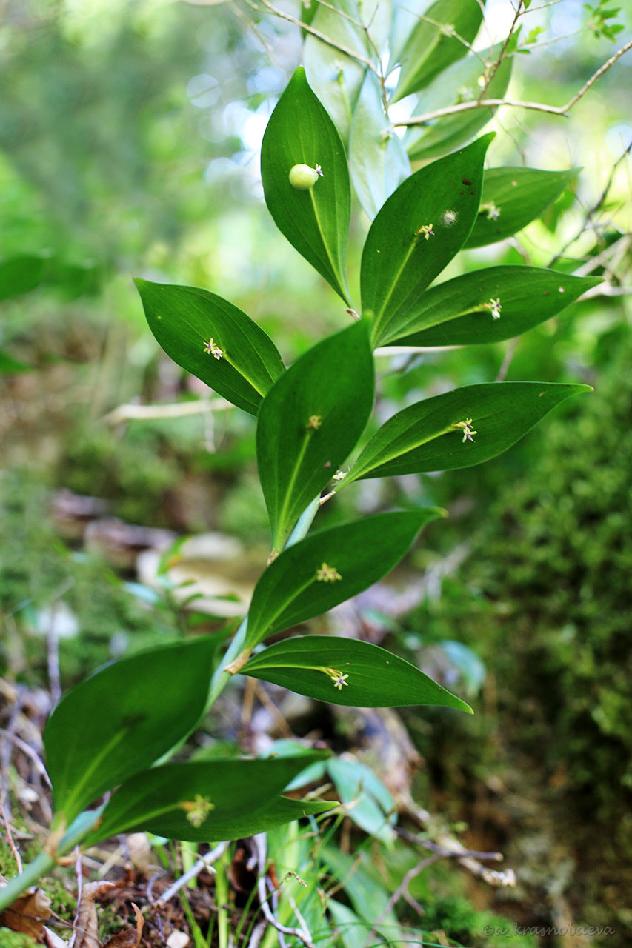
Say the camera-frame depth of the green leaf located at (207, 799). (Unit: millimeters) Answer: 196
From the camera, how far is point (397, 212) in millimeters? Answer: 246
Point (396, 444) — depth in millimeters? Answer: 247
